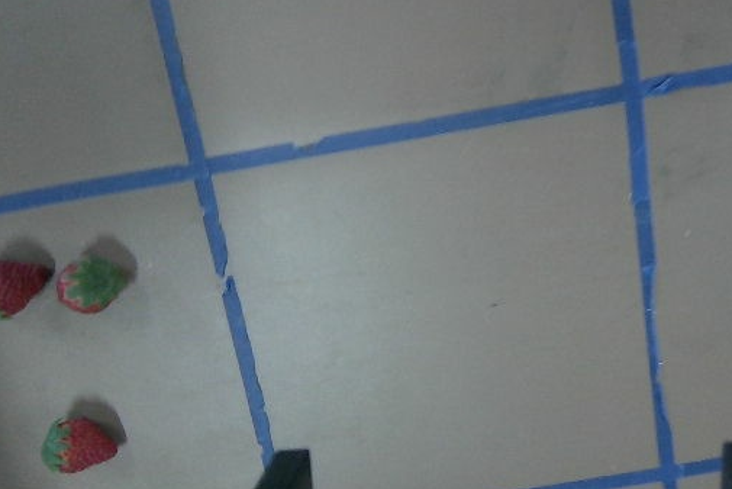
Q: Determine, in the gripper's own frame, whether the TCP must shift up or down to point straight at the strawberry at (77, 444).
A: Down
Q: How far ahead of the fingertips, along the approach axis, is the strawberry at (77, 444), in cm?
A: Approx. 21.4 cm
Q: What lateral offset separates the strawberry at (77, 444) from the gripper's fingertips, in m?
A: Left by 0.235 m
